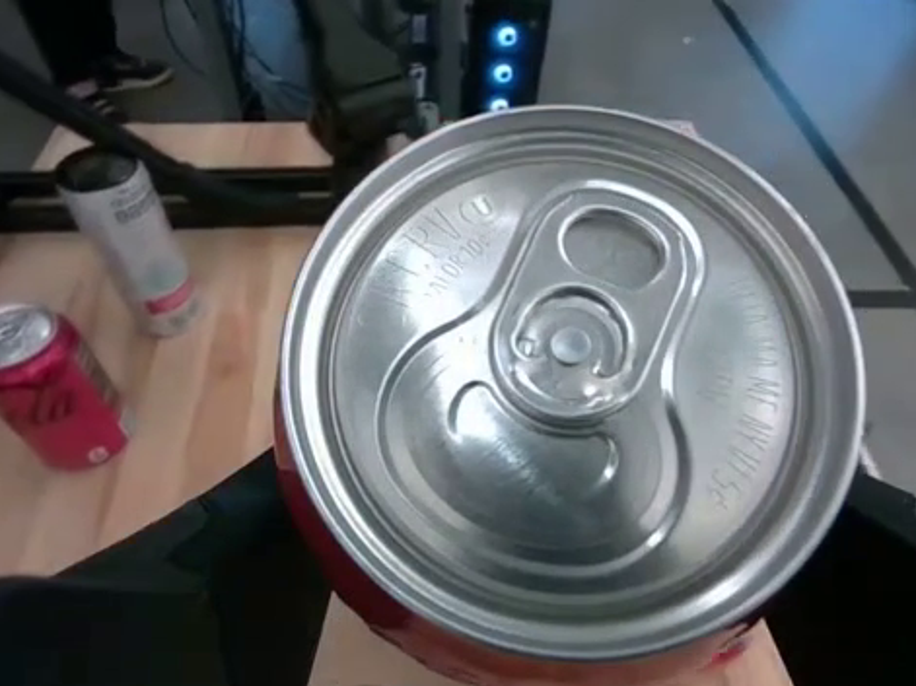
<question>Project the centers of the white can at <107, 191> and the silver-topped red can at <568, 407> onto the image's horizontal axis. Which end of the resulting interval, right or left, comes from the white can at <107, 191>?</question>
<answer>left</answer>
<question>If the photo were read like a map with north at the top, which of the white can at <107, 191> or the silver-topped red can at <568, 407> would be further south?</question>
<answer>the silver-topped red can</answer>
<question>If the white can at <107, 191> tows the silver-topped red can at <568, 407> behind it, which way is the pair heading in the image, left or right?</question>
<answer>left</answer>
